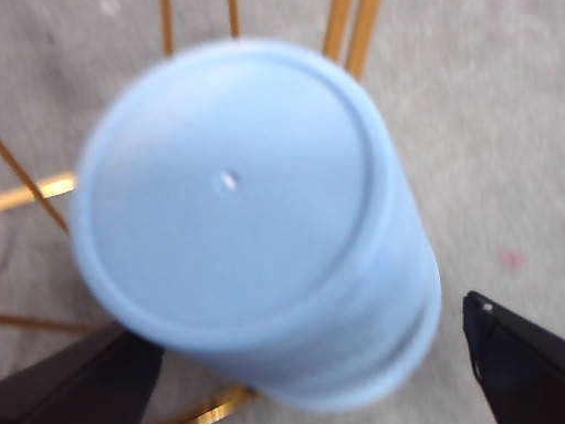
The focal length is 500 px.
Operator: Camera-to-surface at <208, 141> range?
a: 26.8cm b: 12.4cm c: 8.5cm d: 18.2cm
Robot: c
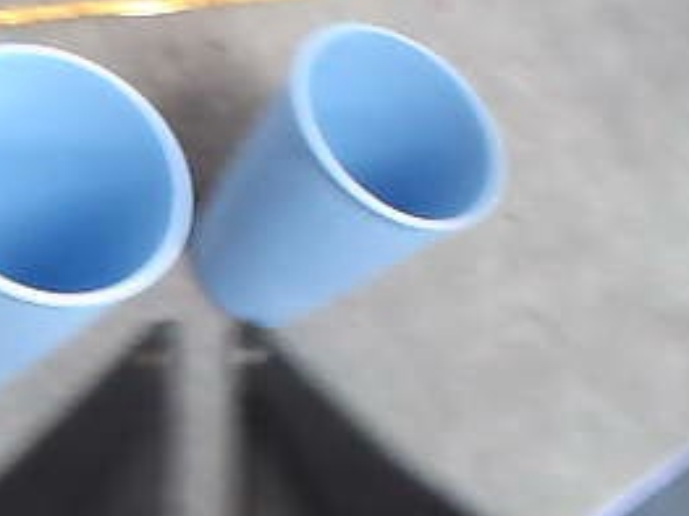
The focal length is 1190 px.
Operator: Camera-to-surface at <559, 176> range?
a: 86.2cm b: 122.0cm c: 43.1cm d: 61.0cm
Robot: d
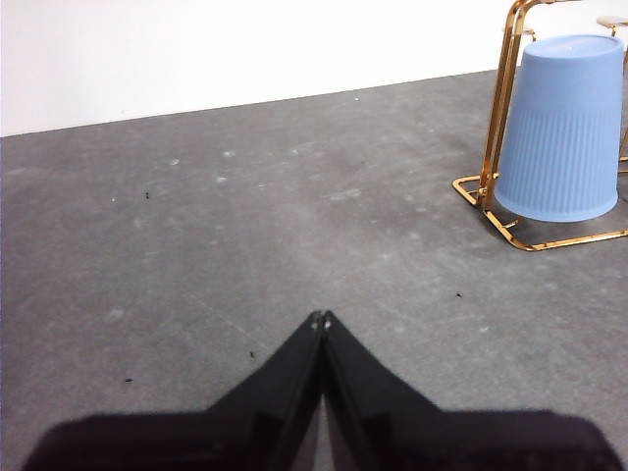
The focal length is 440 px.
Operator: Camera-to-surface at <332, 274> range?
a: 16.3cm b: 34.4cm
Robot: b
